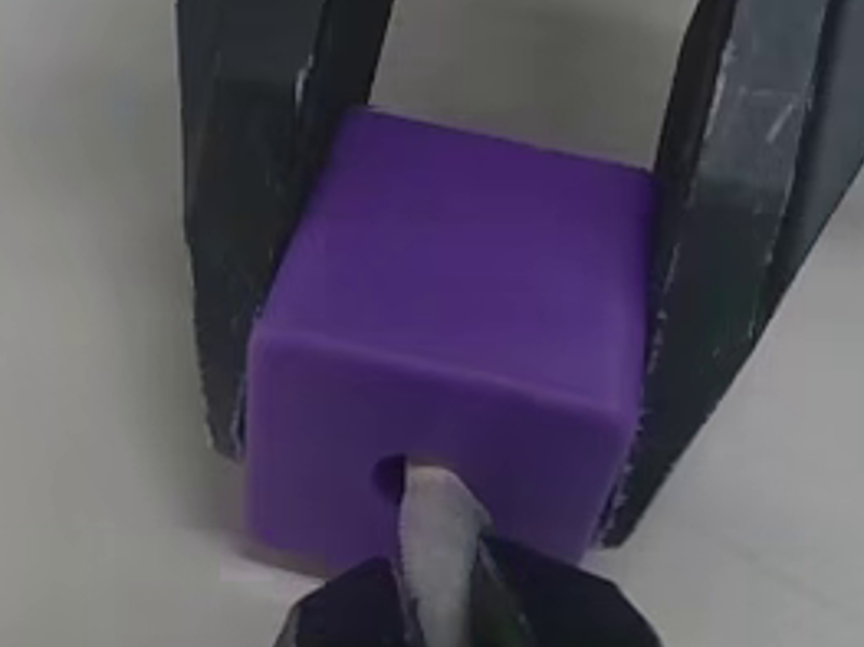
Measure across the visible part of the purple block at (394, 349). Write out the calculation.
Real size ≈ 2.9 cm
Endpoints: (257, 320), (639, 402)
Size in pixels = sqrt((639 - 257)^2 + (402 - 320)^2) = 391 px
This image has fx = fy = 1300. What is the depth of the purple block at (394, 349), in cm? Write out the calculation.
Distance from the camera = focal length * real size / size in pixels = 1300 * 2.9 / 391 = 9.6 cm
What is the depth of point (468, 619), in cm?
9.0
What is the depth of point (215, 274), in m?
0.105
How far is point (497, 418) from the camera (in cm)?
9.5
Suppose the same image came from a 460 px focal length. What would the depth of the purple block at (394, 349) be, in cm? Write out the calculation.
Distance from the camera = focal length * real size / size in pixels = 460 * 2.9 / 391 = 3.4 cm
